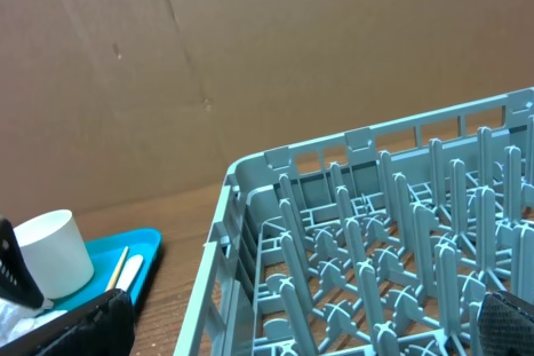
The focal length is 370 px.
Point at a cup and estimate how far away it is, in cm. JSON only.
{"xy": [54, 253], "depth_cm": 39.8}
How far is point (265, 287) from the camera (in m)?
0.348
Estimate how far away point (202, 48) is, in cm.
55.1
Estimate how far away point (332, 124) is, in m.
0.609
